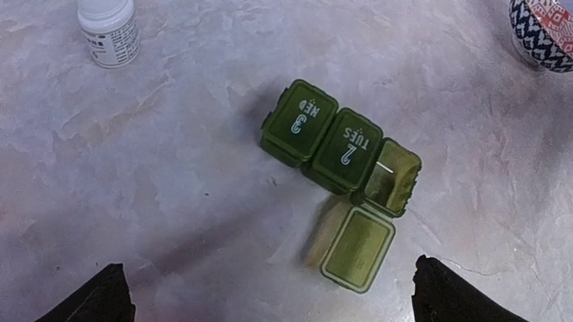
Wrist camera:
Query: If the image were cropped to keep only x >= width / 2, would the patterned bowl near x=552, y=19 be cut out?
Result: no
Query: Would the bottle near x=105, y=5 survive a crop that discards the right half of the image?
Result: yes
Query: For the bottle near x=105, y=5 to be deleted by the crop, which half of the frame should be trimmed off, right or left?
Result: left
